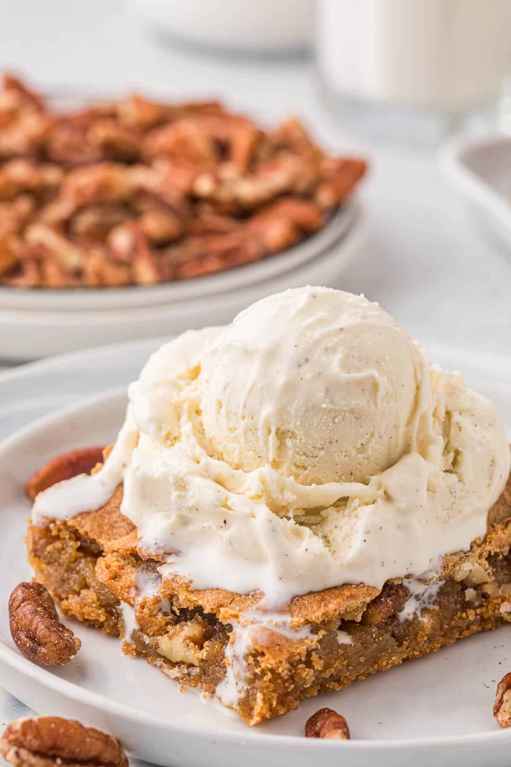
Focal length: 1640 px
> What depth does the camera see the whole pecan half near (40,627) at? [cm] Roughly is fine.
Close to 37 cm.
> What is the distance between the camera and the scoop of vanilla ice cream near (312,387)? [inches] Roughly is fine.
That's 15 in.
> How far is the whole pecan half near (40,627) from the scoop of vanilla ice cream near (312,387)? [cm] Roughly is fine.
About 8 cm apart.
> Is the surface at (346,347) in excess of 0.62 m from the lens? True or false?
false
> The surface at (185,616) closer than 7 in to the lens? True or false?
false
